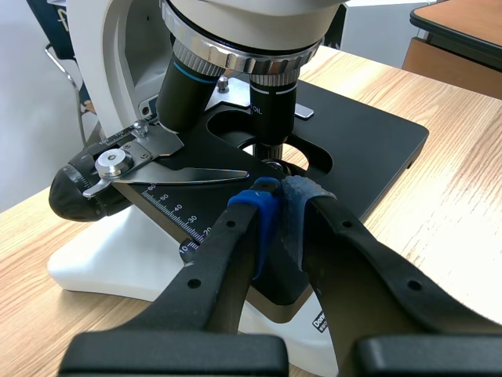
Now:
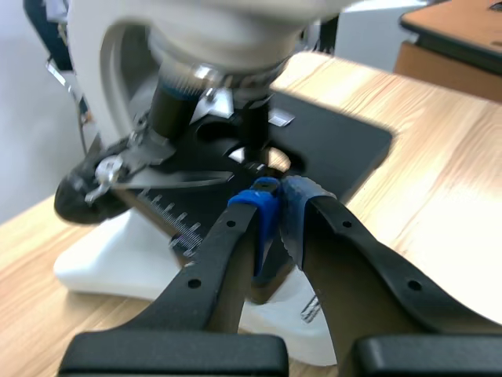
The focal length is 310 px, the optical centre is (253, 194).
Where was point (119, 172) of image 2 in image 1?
[121, 166]
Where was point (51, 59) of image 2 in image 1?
[50, 47]
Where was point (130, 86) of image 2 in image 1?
[134, 71]
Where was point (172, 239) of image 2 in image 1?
[183, 244]
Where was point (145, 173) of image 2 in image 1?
[150, 168]
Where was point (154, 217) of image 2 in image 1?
[160, 217]
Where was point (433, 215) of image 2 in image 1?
[448, 218]
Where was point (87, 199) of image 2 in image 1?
[85, 193]
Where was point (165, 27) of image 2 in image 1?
out of view
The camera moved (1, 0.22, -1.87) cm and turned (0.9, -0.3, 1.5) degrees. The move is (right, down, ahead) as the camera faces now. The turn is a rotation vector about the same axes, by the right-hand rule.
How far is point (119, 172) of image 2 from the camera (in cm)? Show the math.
In image 1: (121, 166)
Lens distortion: small
With the camera's turn undone = (121, 166) rotated by (-0.9, 0.3, -1.5) degrees = (122, 174)
Disparity in x = 122 - 119 = 3 px, too small to triangulate
Depth ≈ 16.9 cm
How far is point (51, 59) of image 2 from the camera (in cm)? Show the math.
In image 1: (50, 47)
Lens distortion: small
With the camera's turn undone = (50, 47) rotated by (-0.9, 0.3, -1.5) degrees = (50, 59)
Disparity in x = 50 - 51 = -1 px, too small to triangulate
Depth ≈ 103.3 cm
